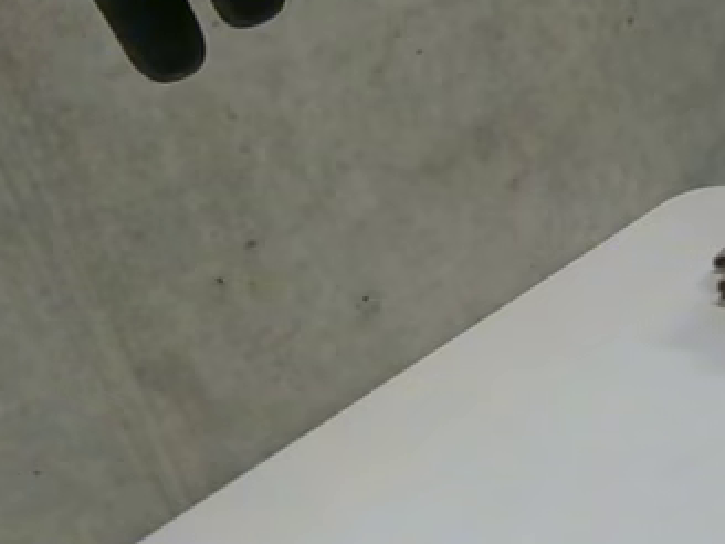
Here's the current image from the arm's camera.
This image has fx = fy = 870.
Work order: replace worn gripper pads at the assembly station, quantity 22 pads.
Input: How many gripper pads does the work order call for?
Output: The work order calls for 22 pads.
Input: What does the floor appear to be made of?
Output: The floor appears to be made of concrete.
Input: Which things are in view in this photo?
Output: Floor, white tabletop, two dark rounded tips, small dark object at the right edge
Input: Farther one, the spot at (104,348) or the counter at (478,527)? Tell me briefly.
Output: The spot at (104,348).
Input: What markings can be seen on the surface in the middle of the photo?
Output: It is mottled, with a few small dark specks scattered across it.
